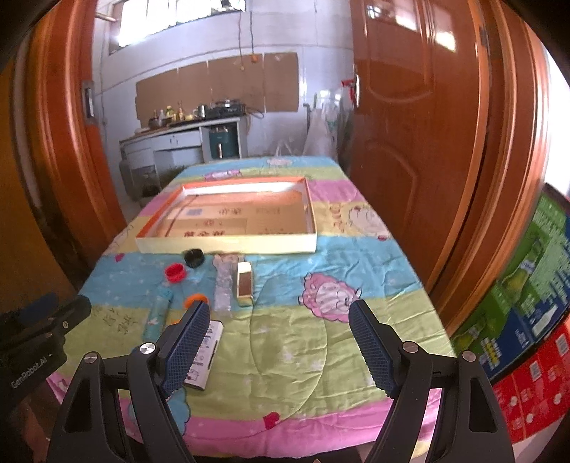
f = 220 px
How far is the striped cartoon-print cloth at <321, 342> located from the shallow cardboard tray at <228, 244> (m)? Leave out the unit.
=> 0.19
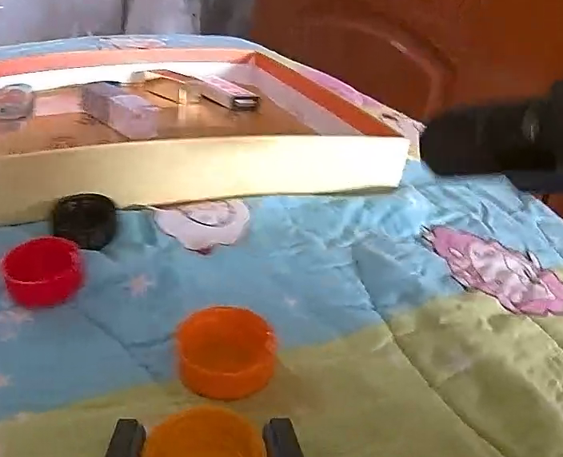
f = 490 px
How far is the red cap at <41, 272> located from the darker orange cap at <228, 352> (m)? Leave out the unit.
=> 0.08
